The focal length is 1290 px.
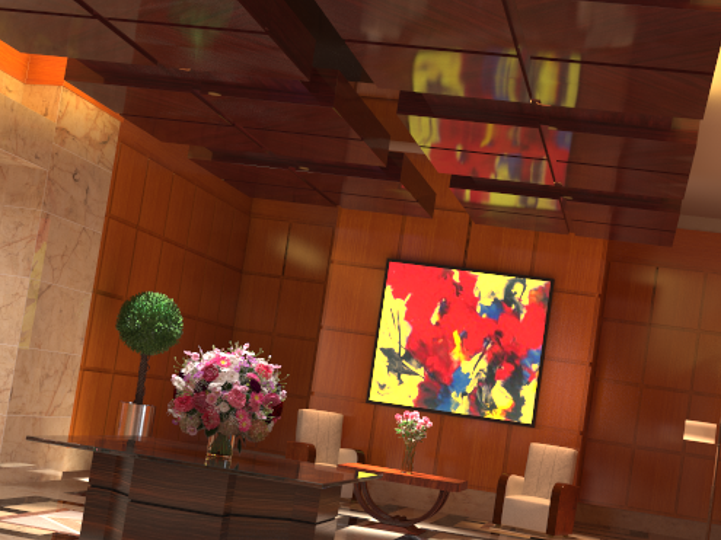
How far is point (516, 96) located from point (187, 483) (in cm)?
346

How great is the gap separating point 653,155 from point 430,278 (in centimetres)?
589

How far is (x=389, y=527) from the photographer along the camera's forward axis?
39.5 ft

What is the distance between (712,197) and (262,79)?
782cm

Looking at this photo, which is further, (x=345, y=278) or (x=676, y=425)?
(x=676, y=425)

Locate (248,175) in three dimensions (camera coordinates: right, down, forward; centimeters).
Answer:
(-116, -98, 1338)

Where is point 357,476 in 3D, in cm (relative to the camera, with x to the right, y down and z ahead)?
(-2, 118, 731)

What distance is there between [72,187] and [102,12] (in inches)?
160

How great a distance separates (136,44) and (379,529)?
539 cm

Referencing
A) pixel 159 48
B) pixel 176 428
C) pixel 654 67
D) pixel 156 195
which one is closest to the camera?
pixel 654 67

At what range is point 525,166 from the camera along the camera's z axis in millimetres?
10723

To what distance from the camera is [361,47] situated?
7826mm

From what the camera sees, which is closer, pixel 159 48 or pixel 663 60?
pixel 663 60

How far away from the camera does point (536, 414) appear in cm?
1483

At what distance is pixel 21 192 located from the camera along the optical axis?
11.3 m

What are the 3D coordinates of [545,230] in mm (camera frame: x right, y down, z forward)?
(2026, -429, 14107)

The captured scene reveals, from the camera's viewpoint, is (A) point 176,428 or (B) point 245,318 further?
(B) point 245,318

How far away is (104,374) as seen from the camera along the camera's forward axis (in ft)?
45.3

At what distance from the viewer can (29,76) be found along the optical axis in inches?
449

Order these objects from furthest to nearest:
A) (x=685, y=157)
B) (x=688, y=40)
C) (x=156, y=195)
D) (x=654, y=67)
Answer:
(x=156, y=195) → (x=685, y=157) → (x=654, y=67) → (x=688, y=40)

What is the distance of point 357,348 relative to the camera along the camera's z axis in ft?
50.3

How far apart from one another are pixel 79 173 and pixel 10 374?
6.52 ft

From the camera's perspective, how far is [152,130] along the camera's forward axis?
38.2 ft
